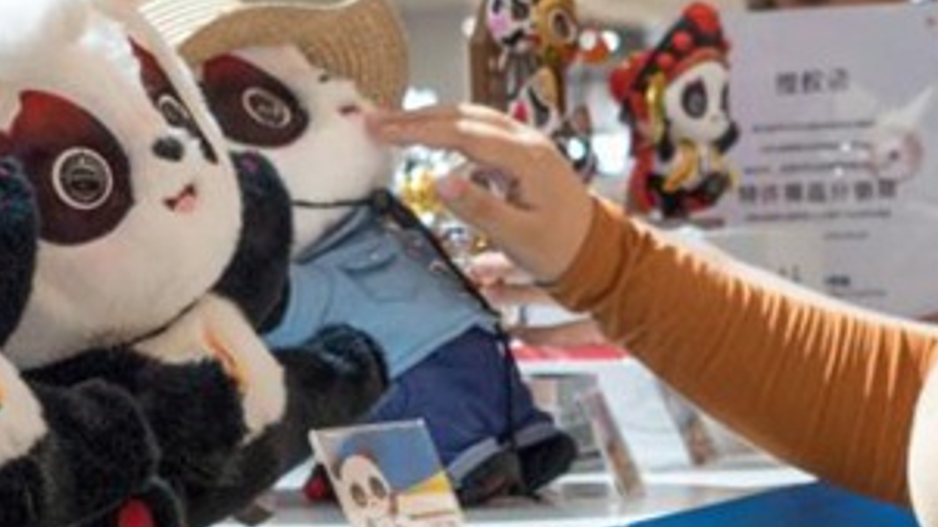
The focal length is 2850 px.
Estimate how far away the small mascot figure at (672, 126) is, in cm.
256.1
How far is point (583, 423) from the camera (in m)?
2.13
